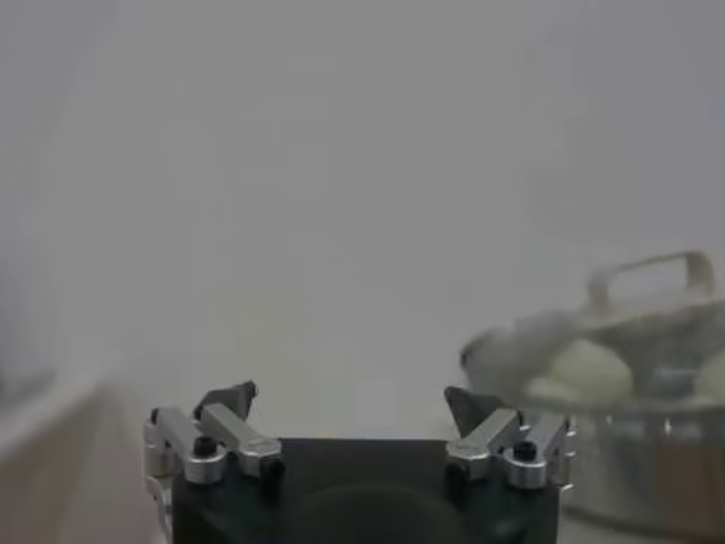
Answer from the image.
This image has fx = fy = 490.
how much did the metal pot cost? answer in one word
unknown
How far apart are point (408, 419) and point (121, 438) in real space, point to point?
0.421 metres.
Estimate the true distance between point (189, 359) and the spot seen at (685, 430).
0.603 metres.
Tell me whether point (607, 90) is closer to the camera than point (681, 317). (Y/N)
N.
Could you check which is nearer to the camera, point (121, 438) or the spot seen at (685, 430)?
The spot seen at (685, 430).
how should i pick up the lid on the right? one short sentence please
lift it by the handle on top and keep it level.
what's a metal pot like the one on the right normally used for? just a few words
cooking or steaming food
